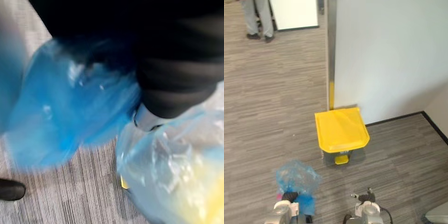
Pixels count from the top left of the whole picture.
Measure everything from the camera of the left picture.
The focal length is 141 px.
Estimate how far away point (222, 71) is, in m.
0.051
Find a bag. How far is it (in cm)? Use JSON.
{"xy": [77, 107], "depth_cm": 8.7}
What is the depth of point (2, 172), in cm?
50.5
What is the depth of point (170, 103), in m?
0.066
